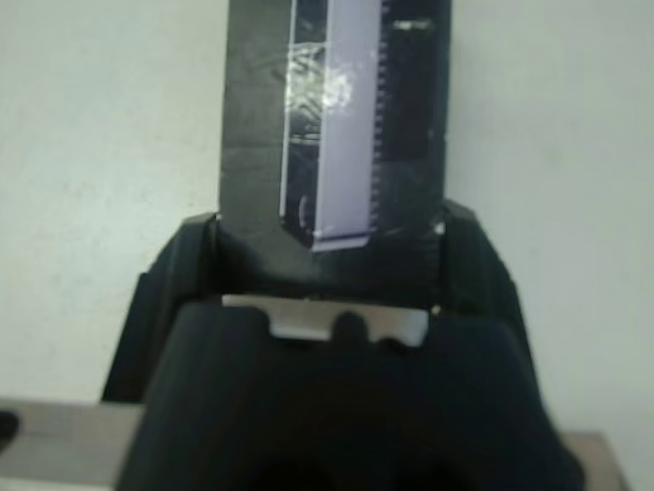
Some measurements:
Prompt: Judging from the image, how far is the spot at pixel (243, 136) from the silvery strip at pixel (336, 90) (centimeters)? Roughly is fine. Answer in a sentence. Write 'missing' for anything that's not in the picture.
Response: A string stretched from the spot at pixel (243, 136) to the silvery strip at pixel (336, 90) would measure 3 centimeters.

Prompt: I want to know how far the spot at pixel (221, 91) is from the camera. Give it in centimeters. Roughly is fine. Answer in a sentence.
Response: Relative to the camera, the spot at pixel (221, 91) sits at a depth of 14 centimeters.

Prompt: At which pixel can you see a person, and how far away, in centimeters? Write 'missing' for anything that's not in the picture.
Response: missing

